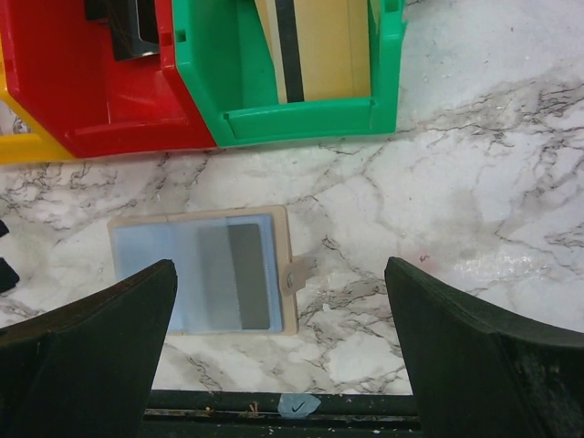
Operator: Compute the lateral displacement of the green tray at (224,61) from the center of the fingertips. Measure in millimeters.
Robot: left by 40
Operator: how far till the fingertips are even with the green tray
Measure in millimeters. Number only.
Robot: 153
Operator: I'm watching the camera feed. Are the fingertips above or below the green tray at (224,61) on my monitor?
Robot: below
